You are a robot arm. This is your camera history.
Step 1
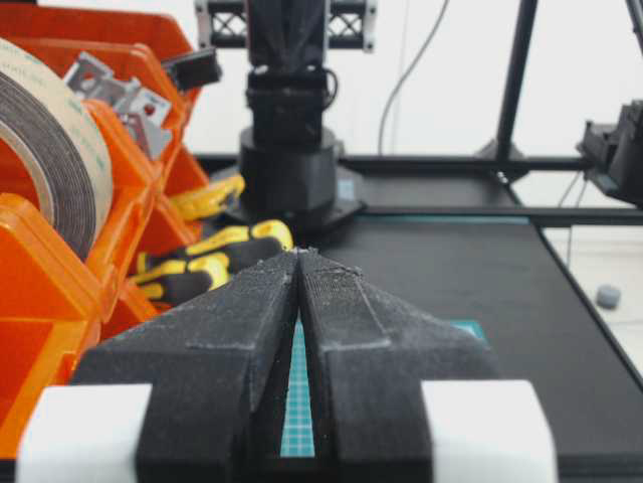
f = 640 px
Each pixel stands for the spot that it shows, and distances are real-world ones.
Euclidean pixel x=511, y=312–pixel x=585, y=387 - 11.7cm
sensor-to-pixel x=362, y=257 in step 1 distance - 75.3cm
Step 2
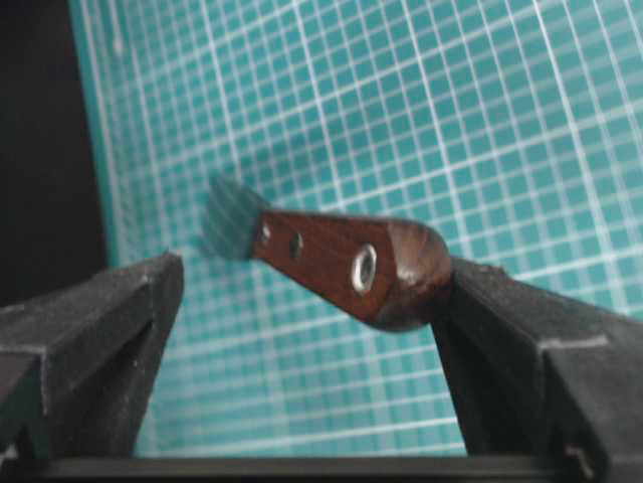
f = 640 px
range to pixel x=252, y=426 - 31.4cm
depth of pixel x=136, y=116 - 36.7cm
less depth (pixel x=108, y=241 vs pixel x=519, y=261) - pixel x=519, y=261
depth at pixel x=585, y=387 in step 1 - 57.4cm
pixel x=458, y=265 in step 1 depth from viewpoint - 74.6cm
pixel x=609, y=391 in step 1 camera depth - 57.0cm
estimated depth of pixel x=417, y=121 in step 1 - 132.9cm
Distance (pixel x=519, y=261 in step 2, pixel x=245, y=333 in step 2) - 13.7cm
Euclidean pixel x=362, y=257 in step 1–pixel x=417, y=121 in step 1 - 65.4cm
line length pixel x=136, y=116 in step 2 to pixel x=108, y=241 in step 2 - 7.4cm
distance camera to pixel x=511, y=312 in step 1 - 67.0cm
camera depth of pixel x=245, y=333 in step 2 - 32.1cm
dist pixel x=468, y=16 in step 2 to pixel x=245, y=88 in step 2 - 11.8cm
